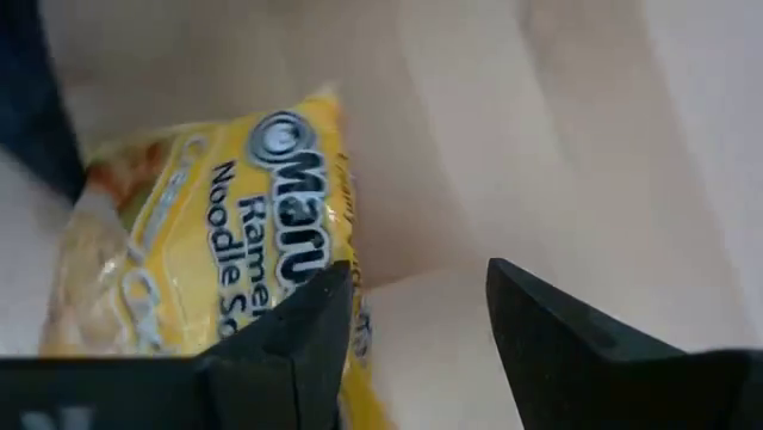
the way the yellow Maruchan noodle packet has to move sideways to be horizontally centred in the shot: right.
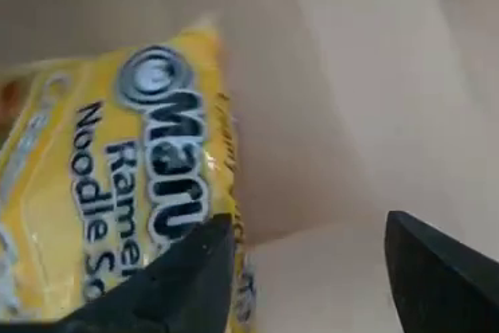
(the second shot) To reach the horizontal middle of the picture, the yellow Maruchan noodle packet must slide right.
